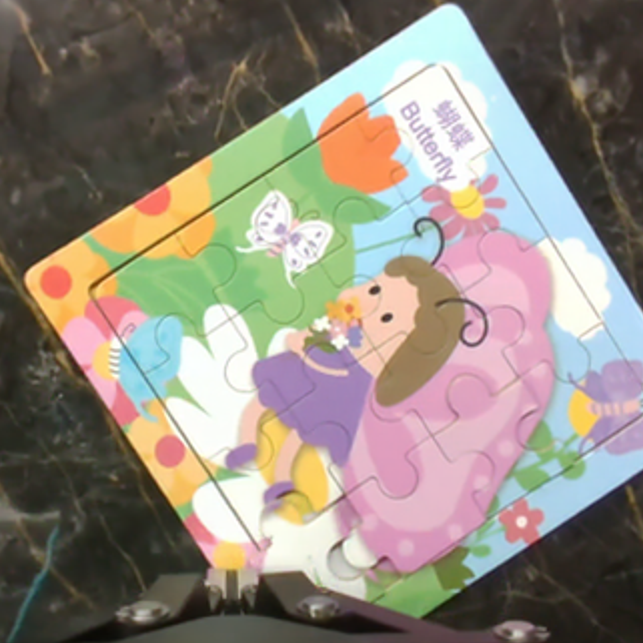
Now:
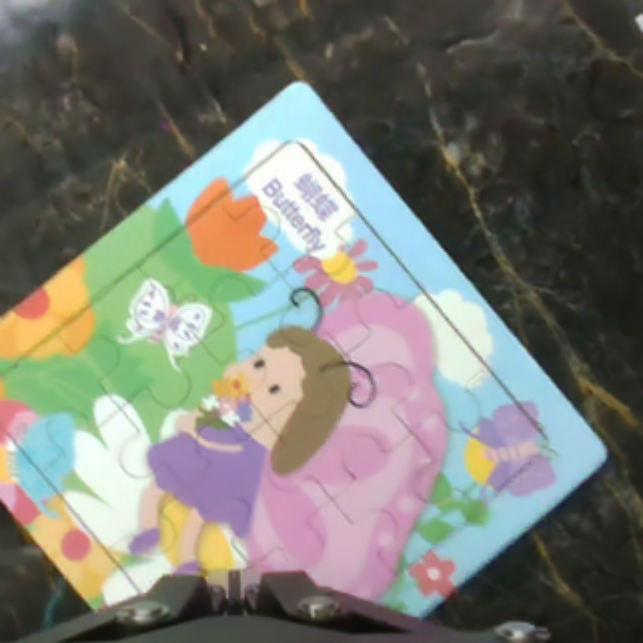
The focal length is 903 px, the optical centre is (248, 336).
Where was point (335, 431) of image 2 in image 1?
[443, 368]
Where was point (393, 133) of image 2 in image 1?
[524, 62]
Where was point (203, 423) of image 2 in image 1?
[311, 344]
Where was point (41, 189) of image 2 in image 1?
[158, 86]
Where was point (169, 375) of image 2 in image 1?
[283, 291]
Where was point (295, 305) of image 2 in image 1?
[417, 234]
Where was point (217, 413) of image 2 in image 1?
[327, 335]
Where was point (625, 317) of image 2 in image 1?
out of view
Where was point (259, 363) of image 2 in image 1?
[374, 289]
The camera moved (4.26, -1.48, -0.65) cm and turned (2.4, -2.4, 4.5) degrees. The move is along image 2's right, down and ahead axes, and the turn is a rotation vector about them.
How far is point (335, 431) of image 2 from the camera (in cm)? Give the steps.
Same point in image 1: (443, 368)
Lens distortion: small
With the camera's turn undone = (443, 368) rotated by (-2.4, 2.4, -4.5) degrees = (487, 389)
Disparity in x = 487 - 335 = 152 px
Pixels from centre = 487 - 248 = 239 px
Depth = (focal length × move right - pixels from centre × move ahead) / disparity = (903 × 4.26 - 239 × (-0.65)) / 152 = (3846.78 - (-155.35)) / 152 = 4002.13 / 152 = 26.3 cm
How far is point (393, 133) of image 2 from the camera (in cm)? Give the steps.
Same point in image 1: (524, 62)
Lens distortion: small
With the camera's turn undone = (524, 62) rotated by (-2.4, 2.4, -4.5) degrees = (541, 77)
Disparity in x = 541 - 393 = 148 px
Pixels from centre = 541 - 248 = 293 px
Depth = (focal length × move right - pixels from centre × move ahead) / disparity = (903 × 4.26 - 293 × (-0.65)) / 148 = (3846.78 - (-190.45)) / 148 = 4037.23 / 148 = 27.3 cm
